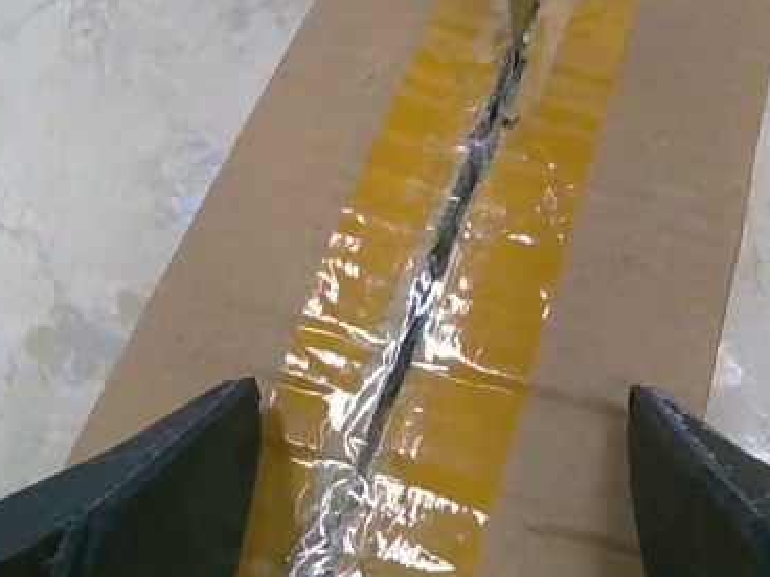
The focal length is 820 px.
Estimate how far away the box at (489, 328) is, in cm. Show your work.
Actual span: about 11.2 cm
Opposite edges: (171, 262), (710, 374)
Span in pixels = sqrt((710 - 171)^2 + (374 - 262)^2) = 551 px
Distance from the camera = focal length * actual span / span in pixels = 820 * 11.2 / 551 = 16.7 cm
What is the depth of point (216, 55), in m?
0.40
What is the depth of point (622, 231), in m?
0.17
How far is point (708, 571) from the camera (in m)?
0.10
